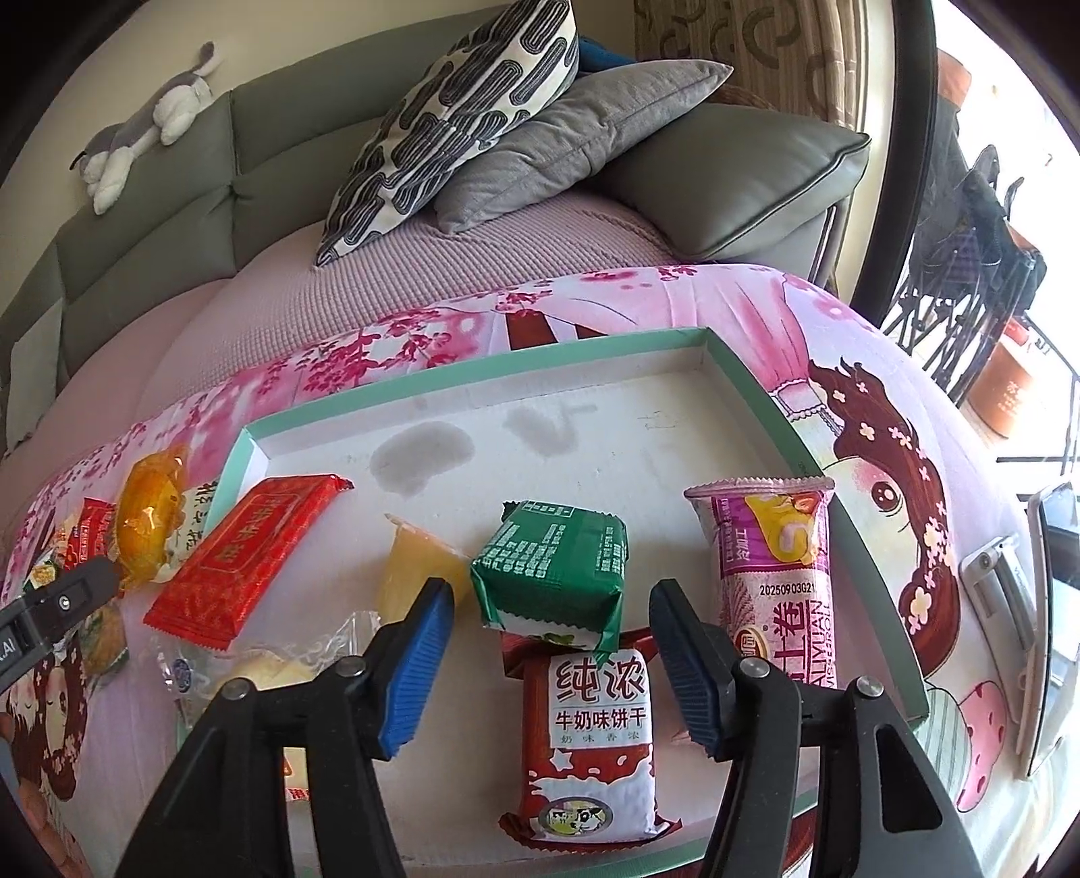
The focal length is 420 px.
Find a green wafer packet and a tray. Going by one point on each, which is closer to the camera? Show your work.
Green wafer packet: at (549, 571), depth: about 10.8 cm
Tray: at (620, 422), depth: about 21.8 cm
Depths: 10.8 < 21.8
Answer: green wafer packet
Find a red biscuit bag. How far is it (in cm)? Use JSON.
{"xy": [208, 602], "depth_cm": 12.2}
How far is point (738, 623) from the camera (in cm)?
11.6
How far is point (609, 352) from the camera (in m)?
0.23
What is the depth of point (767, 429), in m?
0.19
